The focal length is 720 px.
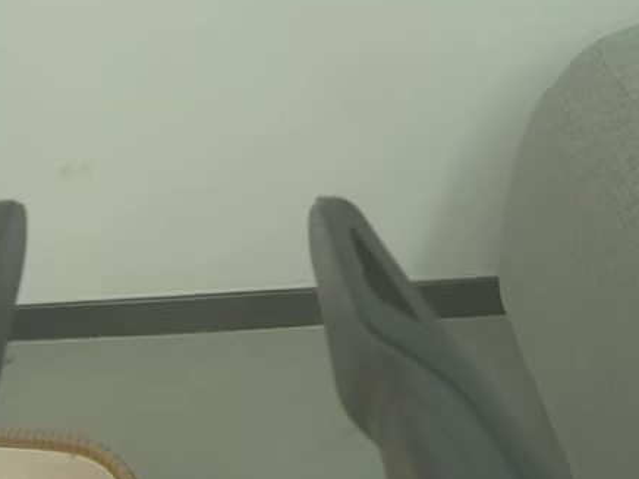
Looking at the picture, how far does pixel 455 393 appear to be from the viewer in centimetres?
7.7

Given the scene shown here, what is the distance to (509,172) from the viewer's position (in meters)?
0.639

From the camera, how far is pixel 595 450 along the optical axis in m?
0.435

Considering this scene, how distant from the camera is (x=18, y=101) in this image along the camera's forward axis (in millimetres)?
578

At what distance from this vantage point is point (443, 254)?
2.276ft

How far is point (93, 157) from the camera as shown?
616 mm

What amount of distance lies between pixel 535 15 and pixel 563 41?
0.105 feet

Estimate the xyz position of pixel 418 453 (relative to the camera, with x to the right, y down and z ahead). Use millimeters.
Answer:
(9, 21, 72)

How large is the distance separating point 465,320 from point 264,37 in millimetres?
341

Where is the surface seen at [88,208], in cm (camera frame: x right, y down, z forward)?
(-21.8, -2.9, 64.9)

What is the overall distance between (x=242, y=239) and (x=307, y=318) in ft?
0.370

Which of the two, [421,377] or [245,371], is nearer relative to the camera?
[421,377]

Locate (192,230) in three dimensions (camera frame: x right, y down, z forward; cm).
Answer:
(-12.1, -0.9, 66.8)

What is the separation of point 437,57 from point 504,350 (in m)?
0.281

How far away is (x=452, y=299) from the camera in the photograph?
71.7 cm

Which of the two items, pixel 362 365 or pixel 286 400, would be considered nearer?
pixel 362 365

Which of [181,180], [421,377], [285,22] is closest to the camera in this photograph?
[421,377]

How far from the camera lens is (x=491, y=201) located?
65.7cm

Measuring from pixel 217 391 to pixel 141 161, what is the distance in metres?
0.231

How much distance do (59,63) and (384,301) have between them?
54.2cm

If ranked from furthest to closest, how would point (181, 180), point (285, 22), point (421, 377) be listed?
point (181, 180)
point (285, 22)
point (421, 377)

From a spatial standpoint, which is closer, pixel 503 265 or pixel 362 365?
pixel 362 365

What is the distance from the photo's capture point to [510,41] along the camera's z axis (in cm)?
56.7
